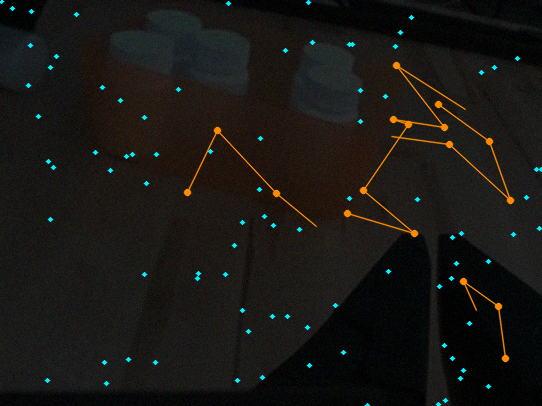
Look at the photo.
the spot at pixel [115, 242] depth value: 0.342 meters
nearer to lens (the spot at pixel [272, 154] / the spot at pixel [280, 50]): The spot at pixel [272, 154]
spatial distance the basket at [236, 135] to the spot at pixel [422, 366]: 0.311 meters
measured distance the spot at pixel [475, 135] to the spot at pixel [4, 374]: 0.396 meters
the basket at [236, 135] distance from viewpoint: 0.367 meters
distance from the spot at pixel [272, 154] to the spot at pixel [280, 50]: 0.099 meters
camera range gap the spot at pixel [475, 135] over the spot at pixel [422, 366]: 0.457 meters
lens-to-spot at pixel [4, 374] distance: 0.267 meters
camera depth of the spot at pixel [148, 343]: 0.289 meters
